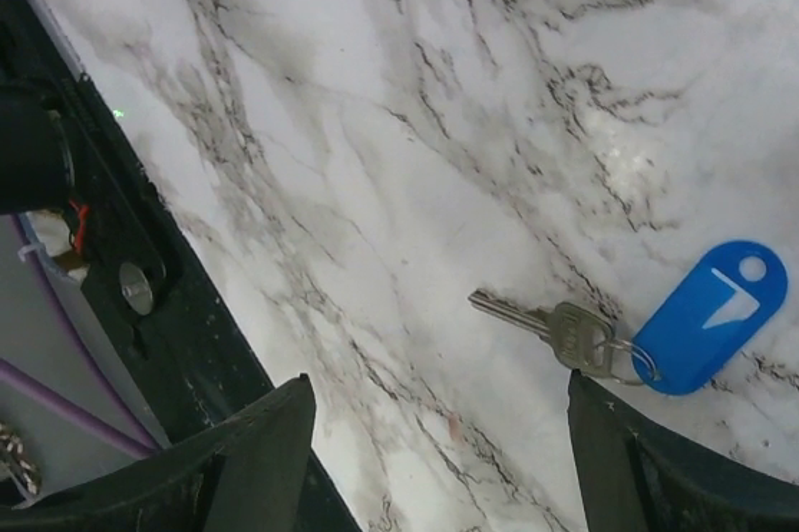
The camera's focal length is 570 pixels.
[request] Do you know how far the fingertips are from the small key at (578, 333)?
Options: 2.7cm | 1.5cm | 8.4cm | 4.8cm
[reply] 4.8cm
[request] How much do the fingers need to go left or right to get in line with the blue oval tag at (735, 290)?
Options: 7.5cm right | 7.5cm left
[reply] 7.5cm right
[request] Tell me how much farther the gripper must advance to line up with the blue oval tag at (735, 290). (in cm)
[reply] 1.5cm
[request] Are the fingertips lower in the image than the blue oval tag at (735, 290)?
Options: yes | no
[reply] yes
